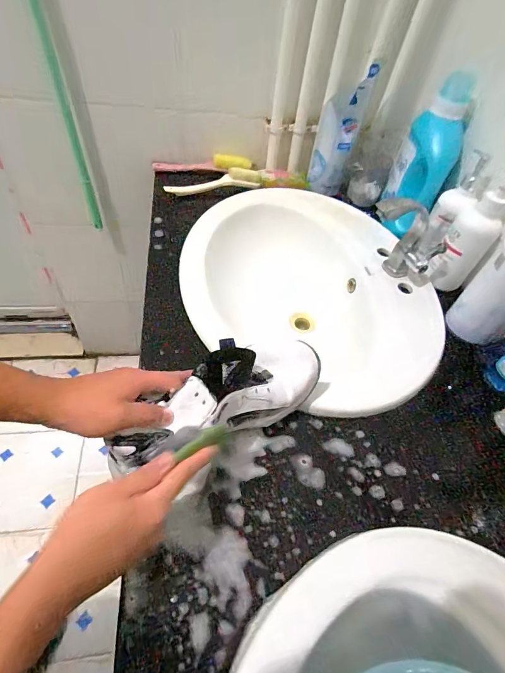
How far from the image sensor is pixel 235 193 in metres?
0.787

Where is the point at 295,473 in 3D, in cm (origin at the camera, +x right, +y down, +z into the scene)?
(5.3, 16.7, 43.6)

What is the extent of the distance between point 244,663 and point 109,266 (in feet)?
3.951

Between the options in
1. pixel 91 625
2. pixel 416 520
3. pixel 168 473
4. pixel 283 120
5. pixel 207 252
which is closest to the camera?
pixel 168 473

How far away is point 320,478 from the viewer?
43.5 centimetres

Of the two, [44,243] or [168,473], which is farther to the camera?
[44,243]

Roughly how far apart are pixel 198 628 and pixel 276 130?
85.2cm

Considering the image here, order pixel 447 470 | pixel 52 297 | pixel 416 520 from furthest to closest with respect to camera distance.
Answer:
1. pixel 52 297
2. pixel 447 470
3. pixel 416 520

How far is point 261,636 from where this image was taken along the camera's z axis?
33.2 cm

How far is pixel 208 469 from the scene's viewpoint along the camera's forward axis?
424 millimetres

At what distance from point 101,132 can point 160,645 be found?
105.4 cm

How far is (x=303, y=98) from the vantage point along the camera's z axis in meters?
0.750

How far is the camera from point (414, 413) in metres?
0.497

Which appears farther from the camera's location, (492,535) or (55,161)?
(55,161)

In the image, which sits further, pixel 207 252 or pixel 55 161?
pixel 55 161

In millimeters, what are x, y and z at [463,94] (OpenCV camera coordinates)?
(354, -407, 602)

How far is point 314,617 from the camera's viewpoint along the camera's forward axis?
0.343m

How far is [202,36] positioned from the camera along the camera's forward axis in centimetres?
70.9

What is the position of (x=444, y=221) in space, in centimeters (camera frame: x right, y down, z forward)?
(34.1, -20.4, 63.6)

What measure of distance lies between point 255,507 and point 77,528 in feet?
0.649

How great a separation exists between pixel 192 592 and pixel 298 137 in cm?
84.3

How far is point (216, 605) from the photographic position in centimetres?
34.8

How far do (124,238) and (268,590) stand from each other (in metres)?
1.119
